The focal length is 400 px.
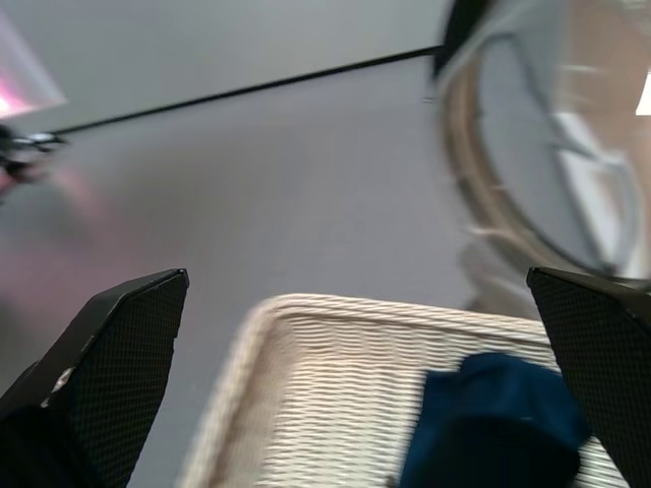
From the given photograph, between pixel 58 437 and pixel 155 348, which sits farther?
pixel 155 348

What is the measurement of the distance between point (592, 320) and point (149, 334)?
9.2 centimetres

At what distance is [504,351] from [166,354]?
0.847 feet

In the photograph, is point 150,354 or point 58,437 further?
point 150,354

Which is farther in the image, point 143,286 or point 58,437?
point 143,286

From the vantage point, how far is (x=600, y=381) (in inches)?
3.11

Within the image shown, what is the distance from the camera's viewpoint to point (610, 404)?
7.6 cm

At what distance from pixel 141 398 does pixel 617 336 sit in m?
0.093

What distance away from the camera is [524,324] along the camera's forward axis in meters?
0.278

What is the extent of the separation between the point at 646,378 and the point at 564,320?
0.88 inches

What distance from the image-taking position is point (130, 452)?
2.92 inches

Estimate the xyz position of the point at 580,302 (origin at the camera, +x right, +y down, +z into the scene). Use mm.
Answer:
(54, 13, 83)

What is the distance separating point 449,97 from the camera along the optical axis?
0.374 m

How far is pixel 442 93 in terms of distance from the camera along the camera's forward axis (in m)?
0.376

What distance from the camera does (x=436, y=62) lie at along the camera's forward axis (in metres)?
0.445

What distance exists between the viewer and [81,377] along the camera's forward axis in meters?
0.064

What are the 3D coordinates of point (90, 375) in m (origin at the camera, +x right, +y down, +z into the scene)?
(-0.039, 0.022, 0.066)
